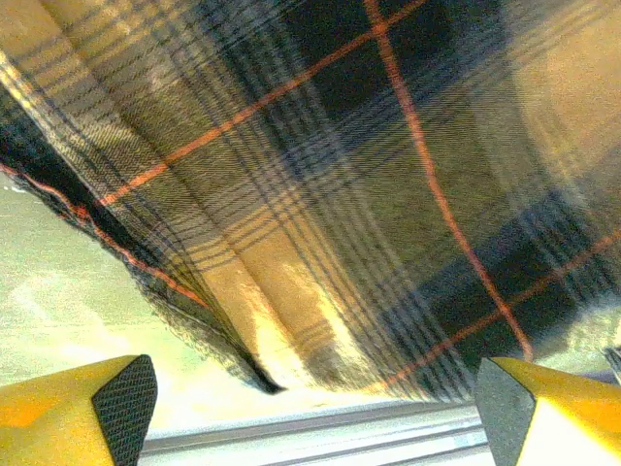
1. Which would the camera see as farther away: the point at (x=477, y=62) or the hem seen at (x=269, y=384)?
hem seen at (x=269, y=384)
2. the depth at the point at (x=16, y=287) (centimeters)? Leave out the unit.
11.3
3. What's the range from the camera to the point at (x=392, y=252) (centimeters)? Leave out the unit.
13.6
